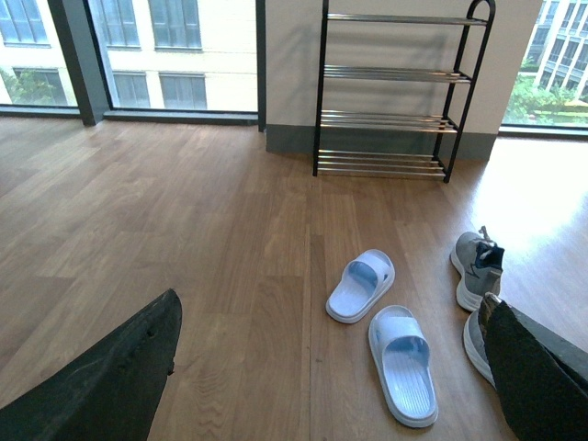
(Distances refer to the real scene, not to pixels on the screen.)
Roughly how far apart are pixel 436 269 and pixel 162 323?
0.888 meters

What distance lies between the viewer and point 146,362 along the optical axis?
0.081 m

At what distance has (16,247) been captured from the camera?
97.3cm

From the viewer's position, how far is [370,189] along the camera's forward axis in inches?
49.42

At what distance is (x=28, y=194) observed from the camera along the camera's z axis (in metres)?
1.232

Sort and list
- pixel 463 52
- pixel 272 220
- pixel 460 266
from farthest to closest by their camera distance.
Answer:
pixel 463 52, pixel 272 220, pixel 460 266

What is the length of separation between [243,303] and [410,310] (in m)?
0.356

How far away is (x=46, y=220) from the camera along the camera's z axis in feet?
3.577

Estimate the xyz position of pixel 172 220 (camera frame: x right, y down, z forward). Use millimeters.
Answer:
(-360, -14, 1085)

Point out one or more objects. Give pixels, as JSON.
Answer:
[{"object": "rack", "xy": [390, 92]}]

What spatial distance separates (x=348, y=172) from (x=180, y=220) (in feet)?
2.095

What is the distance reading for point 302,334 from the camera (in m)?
0.726

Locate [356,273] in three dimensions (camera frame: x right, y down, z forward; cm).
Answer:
(14.1, 11.0, 83.4)

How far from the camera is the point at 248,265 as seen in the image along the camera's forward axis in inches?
35.49

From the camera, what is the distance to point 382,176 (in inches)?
53.00

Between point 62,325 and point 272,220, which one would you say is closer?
point 62,325

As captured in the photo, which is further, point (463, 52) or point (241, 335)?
point (463, 52)

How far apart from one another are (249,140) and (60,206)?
2.676ft
